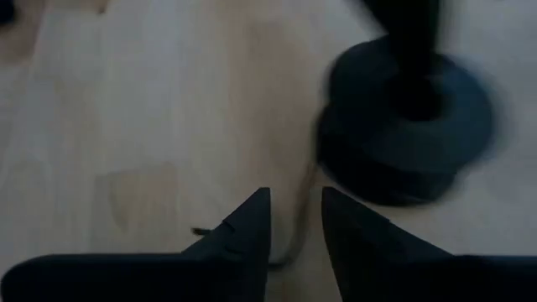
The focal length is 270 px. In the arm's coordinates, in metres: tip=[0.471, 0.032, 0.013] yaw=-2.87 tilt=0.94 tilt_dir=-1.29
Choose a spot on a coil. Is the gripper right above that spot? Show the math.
Coil: at (403, 126)
Where the gripper would land: (296, 209)
Error right in the image ≈ 0.037 m
Error up in the image ≈ 0.019 m
Image right, in the arm's axes = (cos(yaw), sin(yaw)) = (cos(-2.87), sin(-2.87)) = (-0.963, -0.268)
Image up, in the arm's axes = (-sin(yaw), cos(yaw)) = (0.268, -0.963)
Move = error right · image right + error up · image up = 0.037 · (-0.963, -0.268) + 0.019 · (0.268, -0.963) = (-0.031, -0.028) m
Target = tip + move = (0.471, 0.032) + (-0.031, -0.028) = (0.440, 0.004) m
Length of the move = √((-0.031)² + (-0.028)²) = 0.042 m
Lined up (within 0.02 m)? 0.042 ≥ 0.02, so no
